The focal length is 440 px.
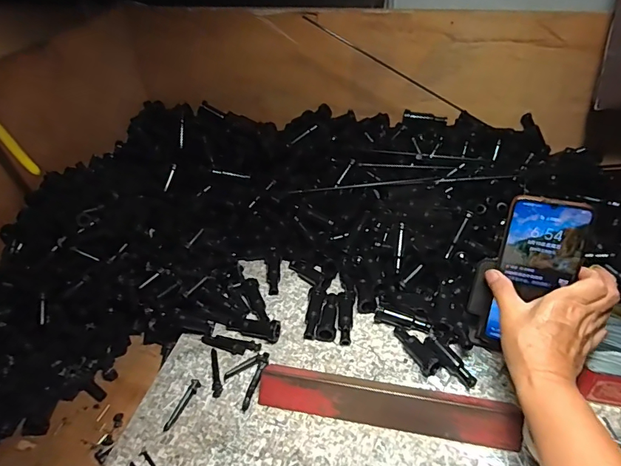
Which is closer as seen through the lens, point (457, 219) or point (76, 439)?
point (76, 439)

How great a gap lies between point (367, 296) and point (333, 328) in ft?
0.21

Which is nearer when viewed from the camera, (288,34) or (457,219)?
(457,219)

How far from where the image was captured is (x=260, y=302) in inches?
21.98

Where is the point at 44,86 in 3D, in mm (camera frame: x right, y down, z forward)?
(-390, -216, 647)

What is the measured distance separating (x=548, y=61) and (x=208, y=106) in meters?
0.55

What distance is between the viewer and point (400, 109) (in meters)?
0.70

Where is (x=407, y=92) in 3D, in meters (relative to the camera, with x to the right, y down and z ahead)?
(0.147, -0.213, 0.665)

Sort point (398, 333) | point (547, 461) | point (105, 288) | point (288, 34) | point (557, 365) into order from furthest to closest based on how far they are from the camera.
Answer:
1. point (288, 34)
2. point (105, 288)
3. point (398, 333)
4. point (557, 365)
5. point (547, 461)

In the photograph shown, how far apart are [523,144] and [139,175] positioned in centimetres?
57.7

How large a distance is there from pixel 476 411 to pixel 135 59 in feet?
2.46

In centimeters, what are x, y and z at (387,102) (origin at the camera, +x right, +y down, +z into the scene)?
(12.4, -20.9, 70.4)

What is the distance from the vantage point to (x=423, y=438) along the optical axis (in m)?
0.43

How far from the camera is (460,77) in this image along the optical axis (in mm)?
634

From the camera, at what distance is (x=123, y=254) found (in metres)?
0.59

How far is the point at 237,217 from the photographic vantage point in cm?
66.6

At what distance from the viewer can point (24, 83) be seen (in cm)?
61.6

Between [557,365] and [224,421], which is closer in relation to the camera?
[557,365]

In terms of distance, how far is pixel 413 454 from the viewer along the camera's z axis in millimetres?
424

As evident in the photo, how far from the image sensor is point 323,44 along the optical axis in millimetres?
674

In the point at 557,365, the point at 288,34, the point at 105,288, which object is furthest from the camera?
the point at 288,34

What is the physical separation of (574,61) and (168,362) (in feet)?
2.14

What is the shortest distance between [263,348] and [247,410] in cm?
7.6
